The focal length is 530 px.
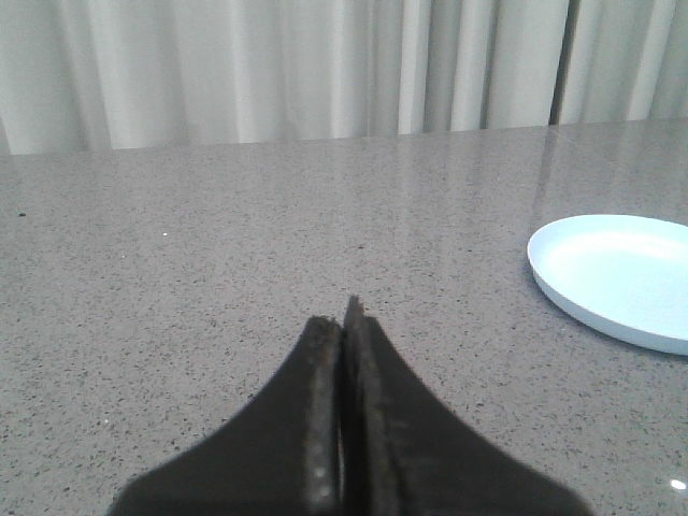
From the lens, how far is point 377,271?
444 millimetres

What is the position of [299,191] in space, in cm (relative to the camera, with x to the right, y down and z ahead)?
(-5.2, -4.8, 60.2)

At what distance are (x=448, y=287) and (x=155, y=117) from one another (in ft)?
1.689

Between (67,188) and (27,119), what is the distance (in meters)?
0.165

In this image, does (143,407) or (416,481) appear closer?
(416,481)

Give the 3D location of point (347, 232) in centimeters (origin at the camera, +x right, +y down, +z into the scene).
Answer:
(0.3, -0.1, 51.0)

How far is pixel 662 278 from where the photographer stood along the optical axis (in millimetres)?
425

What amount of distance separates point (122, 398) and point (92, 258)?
192mm

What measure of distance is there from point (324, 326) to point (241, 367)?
0.248 m

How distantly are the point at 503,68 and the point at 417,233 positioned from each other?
429 mm

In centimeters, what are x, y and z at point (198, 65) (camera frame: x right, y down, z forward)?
(-20.1, -23.2, 72.7)

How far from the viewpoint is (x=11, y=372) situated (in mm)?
340

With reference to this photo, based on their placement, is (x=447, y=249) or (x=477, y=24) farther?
(x=477, y=24)

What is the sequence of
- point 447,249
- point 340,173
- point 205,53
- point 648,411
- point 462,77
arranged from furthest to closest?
point 462,77 → point 205,53 → point 340,173 → point 447,249 → point 648,411

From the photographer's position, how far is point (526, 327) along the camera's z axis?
0.375 metres

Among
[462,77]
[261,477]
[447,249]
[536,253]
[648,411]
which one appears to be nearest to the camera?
[261,477]

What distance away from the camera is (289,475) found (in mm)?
62

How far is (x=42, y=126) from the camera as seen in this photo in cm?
71.9

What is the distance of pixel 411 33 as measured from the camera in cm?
73.8

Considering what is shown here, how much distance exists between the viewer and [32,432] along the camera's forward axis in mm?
296

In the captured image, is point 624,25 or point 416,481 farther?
point 624,25

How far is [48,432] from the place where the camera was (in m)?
0.296
